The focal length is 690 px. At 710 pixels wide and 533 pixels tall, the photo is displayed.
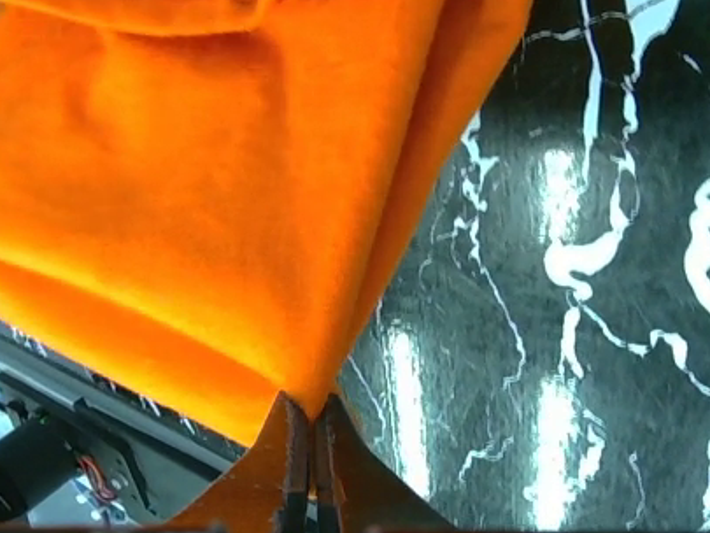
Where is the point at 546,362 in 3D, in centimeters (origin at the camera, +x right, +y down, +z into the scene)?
(6.5, 3.3, 23.5)

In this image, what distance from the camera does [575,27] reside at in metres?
0.18

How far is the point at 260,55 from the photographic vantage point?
6.74 inches

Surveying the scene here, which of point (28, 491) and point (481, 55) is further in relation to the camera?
point (28, 491)

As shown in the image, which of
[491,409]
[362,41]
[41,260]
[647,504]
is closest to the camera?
[362,41]

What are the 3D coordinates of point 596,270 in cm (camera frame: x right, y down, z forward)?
(7.2, 0.2, 20.7)

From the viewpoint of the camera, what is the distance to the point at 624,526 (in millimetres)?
252

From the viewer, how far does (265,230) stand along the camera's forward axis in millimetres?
155

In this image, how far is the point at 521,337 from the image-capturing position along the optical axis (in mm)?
236

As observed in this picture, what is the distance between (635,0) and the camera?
0.17m

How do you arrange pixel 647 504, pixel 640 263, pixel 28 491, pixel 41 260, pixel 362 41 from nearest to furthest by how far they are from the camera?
1. pixel 362 41
2. pixel 41 260
3. pixel 640 263
4. pixel 647 504
5. pixel 28 491

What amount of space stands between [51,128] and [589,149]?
5.89 inches

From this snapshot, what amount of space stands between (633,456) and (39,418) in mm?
492

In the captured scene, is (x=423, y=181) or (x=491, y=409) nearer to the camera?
(x=423, y=181)

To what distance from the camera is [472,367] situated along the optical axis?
0.841 ft

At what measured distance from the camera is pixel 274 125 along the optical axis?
164 millimetres

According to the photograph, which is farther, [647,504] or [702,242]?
[647,504]

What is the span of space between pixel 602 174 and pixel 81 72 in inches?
5.85

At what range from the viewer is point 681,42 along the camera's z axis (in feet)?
0.55

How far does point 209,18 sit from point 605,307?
0.458 ft

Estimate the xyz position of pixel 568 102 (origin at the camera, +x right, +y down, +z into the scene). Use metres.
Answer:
(0.057, -0.044, 0.189)

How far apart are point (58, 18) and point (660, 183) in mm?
176

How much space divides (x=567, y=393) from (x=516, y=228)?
0.06m
